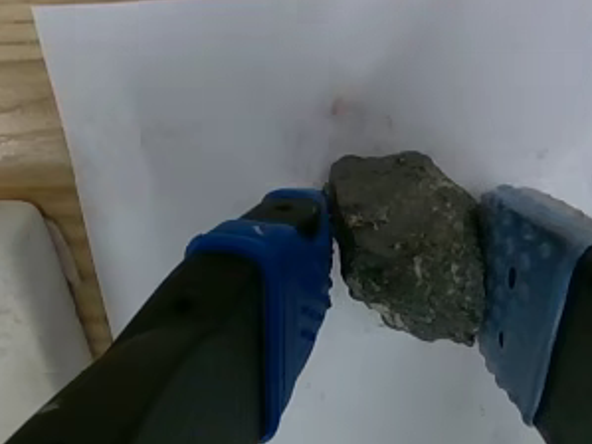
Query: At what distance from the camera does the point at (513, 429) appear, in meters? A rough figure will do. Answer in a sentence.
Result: The depth of the point at (513, 429) is 0.14 meters.
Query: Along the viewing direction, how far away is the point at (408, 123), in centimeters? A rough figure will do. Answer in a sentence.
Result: From the viewpoint of this photo, the point at (408, 123) is 11 centimeters away.
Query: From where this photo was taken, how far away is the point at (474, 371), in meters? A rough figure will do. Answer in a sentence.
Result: The point at (474, 371) lies at roughly 0.13 meters from the camera.
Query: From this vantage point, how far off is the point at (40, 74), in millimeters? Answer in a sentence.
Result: Relative to the camera, the point at (40, 74) sits at a depth of 118 millimeters.
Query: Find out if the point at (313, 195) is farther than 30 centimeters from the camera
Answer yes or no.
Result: no
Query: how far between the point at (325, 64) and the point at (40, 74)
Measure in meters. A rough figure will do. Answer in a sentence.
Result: distance from the point at (325, 64) to the point at (40, 74) is roughly 0.04 meters
